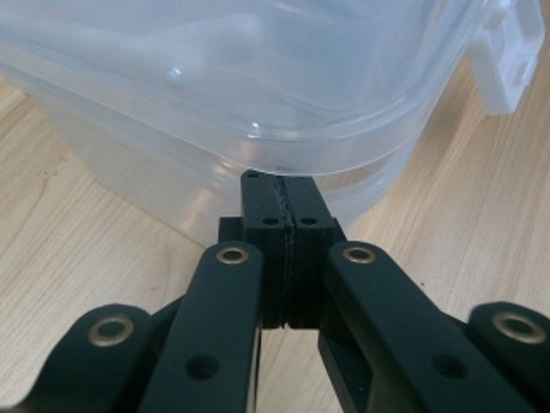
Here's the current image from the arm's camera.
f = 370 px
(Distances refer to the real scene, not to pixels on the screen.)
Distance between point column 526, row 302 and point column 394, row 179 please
9.1 centimetres

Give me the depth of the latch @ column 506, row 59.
18.3 centimetres

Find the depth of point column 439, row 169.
23.7 centimetres

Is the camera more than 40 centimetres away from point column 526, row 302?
no

